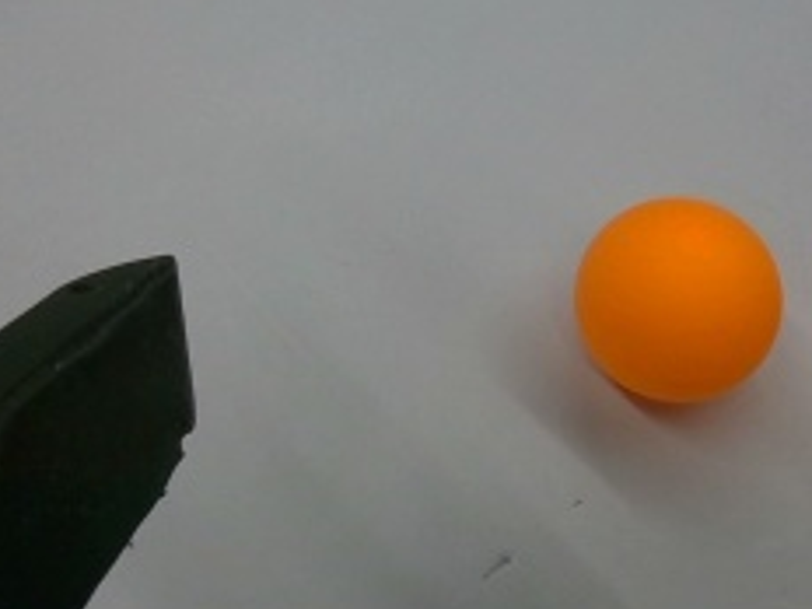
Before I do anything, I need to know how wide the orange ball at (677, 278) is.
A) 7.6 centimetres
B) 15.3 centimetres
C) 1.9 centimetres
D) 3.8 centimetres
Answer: D) 3.8 centimetres
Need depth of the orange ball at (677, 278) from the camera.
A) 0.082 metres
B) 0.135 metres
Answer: B) 0.135 metres
